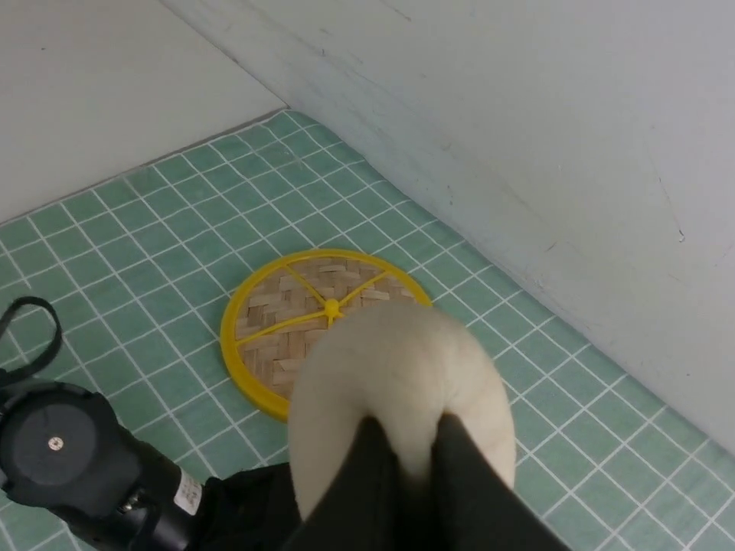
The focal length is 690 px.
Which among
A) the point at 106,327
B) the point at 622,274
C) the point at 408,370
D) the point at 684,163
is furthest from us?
the point at 106,327

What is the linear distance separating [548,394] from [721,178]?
0.269 metres

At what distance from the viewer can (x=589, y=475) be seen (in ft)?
2.098

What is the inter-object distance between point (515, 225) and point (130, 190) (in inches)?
19.15

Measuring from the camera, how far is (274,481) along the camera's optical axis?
403 mm

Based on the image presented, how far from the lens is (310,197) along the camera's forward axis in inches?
35.47

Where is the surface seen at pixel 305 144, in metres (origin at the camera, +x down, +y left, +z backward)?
(-0.185, 0.088, -0.982)

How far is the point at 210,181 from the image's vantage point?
3.004 ft

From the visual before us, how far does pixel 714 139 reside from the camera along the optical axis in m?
0.531

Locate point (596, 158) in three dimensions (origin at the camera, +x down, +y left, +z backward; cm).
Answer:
(-10.7, -20.9, -63.4)

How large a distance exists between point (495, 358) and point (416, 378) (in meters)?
0.635

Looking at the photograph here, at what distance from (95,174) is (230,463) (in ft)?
1.548

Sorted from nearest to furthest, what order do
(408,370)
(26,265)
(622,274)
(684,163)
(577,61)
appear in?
(408,370)
(684,163)
(577,61)
(622,274)
(26,265)

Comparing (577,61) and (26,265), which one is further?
(26,265)

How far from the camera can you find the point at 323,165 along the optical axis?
0.949m

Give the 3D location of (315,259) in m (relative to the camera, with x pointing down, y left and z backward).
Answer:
(-0.018, 0.058, -0.787)

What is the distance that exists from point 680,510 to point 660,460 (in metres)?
0.049

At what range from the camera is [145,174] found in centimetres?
92.1

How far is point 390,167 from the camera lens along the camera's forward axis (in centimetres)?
92.0

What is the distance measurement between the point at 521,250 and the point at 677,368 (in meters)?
0.205

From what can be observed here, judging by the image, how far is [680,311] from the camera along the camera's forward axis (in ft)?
2.081

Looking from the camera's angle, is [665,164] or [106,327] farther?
[106,327]
